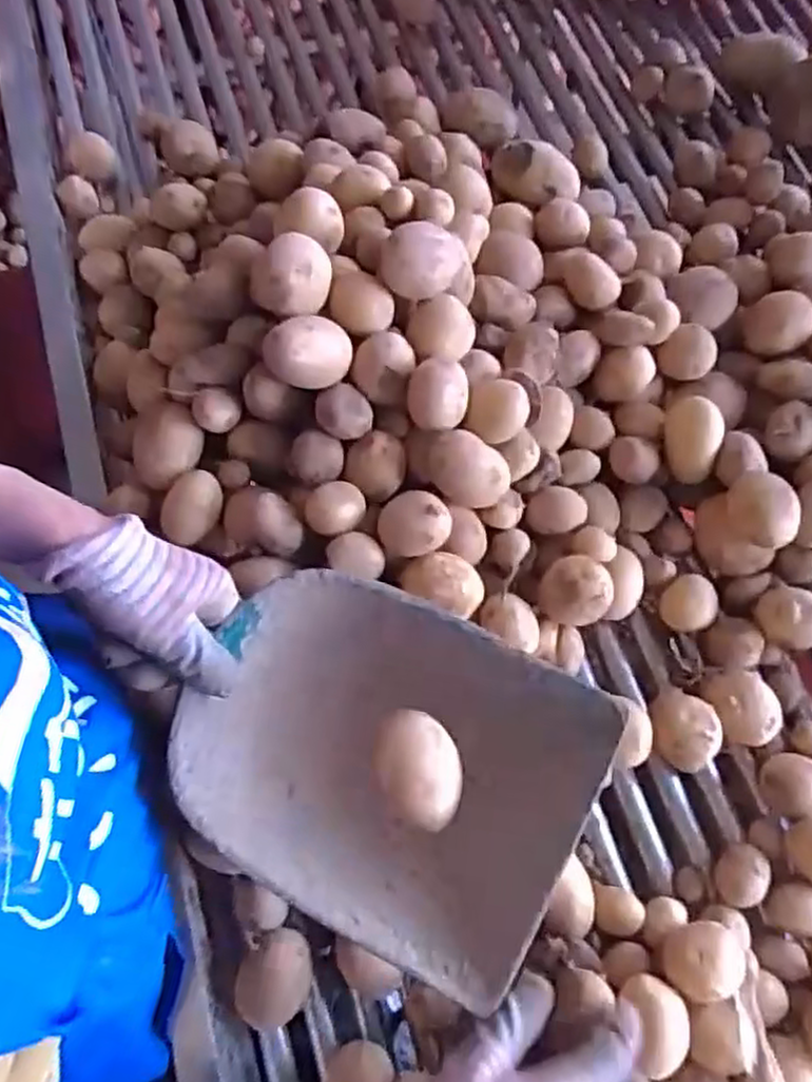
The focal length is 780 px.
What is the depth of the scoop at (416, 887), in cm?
46.2
